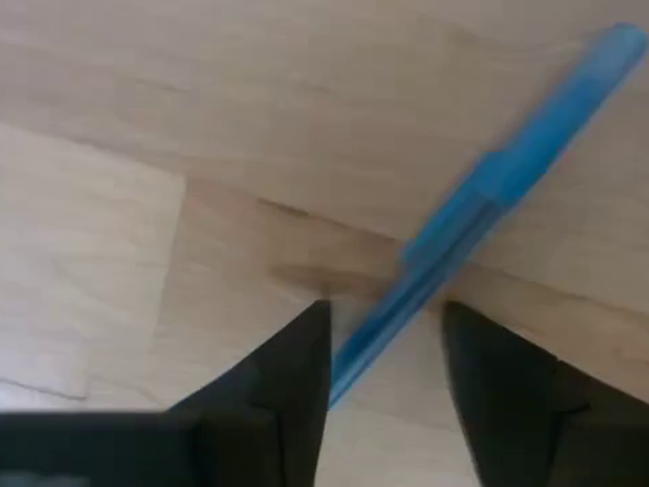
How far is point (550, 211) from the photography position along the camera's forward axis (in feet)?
0.311

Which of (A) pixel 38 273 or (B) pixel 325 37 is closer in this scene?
(B) pixel 325 37

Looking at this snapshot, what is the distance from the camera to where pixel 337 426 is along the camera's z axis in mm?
120

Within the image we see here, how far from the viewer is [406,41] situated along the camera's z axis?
85 mm

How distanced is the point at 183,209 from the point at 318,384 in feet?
0.166

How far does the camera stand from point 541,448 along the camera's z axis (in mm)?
61

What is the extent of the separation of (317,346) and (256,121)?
0.159 ft

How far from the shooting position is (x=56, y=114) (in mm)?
96

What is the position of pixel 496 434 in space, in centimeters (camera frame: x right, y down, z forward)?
(3.0, 3.3, 7.5)

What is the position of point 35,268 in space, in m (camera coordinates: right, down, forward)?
(-0.069, 0.006, 0.109)

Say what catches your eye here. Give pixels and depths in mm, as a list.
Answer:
- blue pen (500, 196): 94 mm

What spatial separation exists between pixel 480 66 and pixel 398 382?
0.077 meters

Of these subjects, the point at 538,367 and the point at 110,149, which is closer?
the point at 538,367

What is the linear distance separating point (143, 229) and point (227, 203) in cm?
2.1

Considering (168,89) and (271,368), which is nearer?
(271,368)

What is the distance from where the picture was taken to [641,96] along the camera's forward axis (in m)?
0.085

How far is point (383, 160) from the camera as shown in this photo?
0.308ft

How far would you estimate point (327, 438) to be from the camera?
12.1 cm
